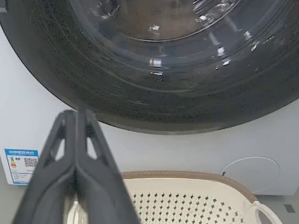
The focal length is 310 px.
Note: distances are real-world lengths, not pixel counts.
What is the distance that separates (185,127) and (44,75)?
236mm

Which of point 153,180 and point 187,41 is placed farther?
point 153,180

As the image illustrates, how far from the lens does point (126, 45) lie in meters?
0.50

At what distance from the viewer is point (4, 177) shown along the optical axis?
70.0 centimetres

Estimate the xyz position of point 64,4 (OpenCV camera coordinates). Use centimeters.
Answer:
(-11.9, -15.2, 42.1)

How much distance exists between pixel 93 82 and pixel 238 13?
0.780 feet

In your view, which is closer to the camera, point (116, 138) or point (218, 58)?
point (218, 58)

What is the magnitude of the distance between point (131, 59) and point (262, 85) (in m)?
0.19

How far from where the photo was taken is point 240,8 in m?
0.48

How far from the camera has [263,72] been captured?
47.3 centimetres

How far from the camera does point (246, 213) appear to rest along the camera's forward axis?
0.56m

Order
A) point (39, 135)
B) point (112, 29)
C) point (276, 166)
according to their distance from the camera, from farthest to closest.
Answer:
point (276, 166)
point (39, 135)
point (112, 29)

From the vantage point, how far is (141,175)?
0.56 metres

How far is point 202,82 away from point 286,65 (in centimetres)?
11.0

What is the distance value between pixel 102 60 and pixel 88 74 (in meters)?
0.03

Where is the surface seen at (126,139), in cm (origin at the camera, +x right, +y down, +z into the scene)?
(-4.4, 5.3, 58.7)

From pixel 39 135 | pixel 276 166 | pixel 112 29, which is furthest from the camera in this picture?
pixel 276 166

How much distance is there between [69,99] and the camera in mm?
477

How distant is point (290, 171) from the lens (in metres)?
0.67

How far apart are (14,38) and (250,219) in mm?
466

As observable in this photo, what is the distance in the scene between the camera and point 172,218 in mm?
628

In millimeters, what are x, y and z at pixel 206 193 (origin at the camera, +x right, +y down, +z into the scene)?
(98, 145, 595)
